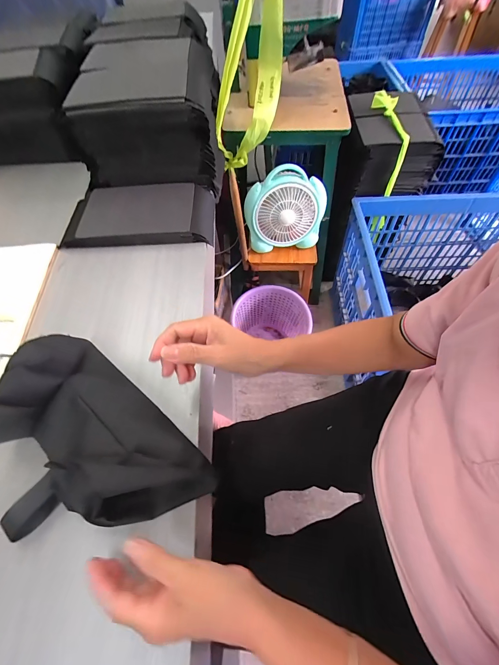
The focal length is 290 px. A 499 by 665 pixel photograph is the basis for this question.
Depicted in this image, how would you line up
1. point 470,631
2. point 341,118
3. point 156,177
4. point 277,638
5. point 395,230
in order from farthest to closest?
point 395,230 → point 341,118 → point 156,177 → point 470,631 → point 277,638

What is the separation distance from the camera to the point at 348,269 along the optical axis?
1.092m

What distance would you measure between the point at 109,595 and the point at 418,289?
1444mm

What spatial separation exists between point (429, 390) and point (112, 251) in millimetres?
565

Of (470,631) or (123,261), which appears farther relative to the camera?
(123,261)

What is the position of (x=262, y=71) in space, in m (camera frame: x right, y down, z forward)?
(0.032, -0.633, 0.713)

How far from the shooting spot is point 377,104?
0.935 metres

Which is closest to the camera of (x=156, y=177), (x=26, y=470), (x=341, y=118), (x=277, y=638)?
(x=277, y=638)

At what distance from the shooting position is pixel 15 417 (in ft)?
1.105

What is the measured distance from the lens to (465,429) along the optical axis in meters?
0.265

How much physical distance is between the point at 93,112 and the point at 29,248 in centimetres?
27.7

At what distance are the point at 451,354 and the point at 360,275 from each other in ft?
2.445

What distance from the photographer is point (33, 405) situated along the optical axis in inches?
13.50

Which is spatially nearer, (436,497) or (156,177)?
(436,497)

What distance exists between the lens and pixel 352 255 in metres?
1.049

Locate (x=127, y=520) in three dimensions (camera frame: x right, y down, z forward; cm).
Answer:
(-13.6, 20.9, 32.6)

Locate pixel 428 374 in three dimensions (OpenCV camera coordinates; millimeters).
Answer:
(261, 61, 429)

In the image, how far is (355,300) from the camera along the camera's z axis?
104.0 cm

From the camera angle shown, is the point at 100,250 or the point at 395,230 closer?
the point at 100,250

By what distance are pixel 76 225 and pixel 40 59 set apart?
400 mm

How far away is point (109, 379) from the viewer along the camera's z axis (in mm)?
378

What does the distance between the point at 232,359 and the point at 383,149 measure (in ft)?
3.065

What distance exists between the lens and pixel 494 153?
4.535 ft
